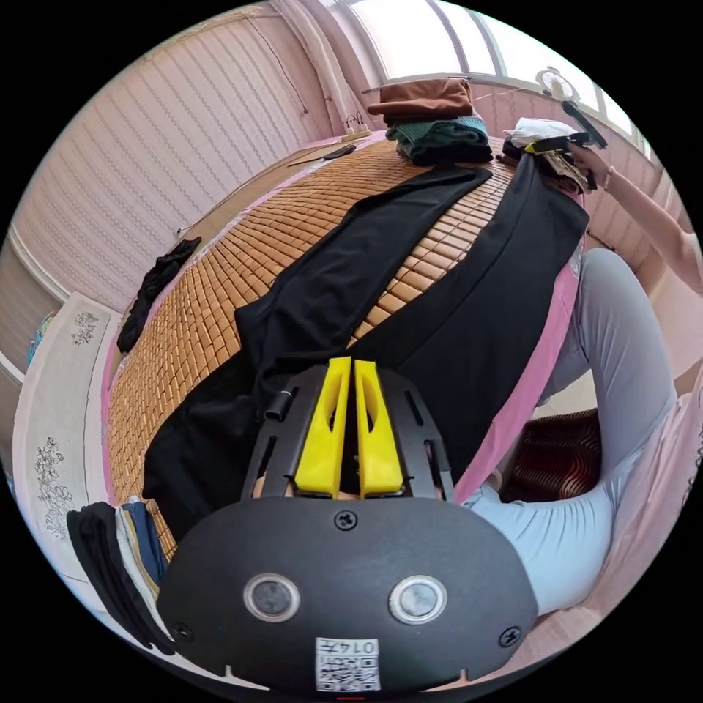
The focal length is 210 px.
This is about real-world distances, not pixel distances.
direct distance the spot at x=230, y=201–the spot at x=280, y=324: 175.6 centimeters
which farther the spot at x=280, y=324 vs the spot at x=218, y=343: the spot at x=218, y=343
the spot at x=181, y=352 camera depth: 46.3 centimeters
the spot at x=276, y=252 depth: 50.5 centimeters
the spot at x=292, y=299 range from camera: 36.7 centimeters
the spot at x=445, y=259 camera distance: 31.6 centimeters
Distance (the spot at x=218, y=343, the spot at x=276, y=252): 29.1 centimeters
